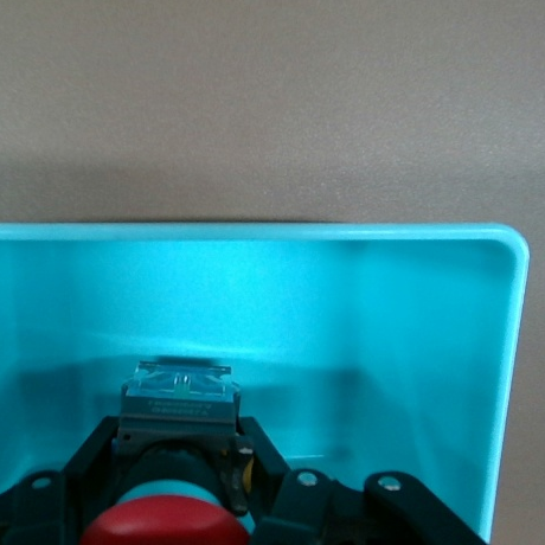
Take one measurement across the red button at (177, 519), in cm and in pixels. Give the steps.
Physical size ≈ 2.9 cm
Edge pixels: (95, 519), (237, 519)
Size in pixels = 237 - 95 = 142 px
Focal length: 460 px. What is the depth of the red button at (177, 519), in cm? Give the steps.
Distance from the camera = focal length · physical size / size in pixels = 460 · 2.9 / 142 = 9.4 cm
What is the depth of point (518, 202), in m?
0.166
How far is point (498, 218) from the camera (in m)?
0.167
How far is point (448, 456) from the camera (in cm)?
12.5
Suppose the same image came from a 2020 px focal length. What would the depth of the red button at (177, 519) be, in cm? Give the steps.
Distance from the camera = focal length · physical size / size in pixels = 2020 · 2.9 / 142 = 41.3 cm
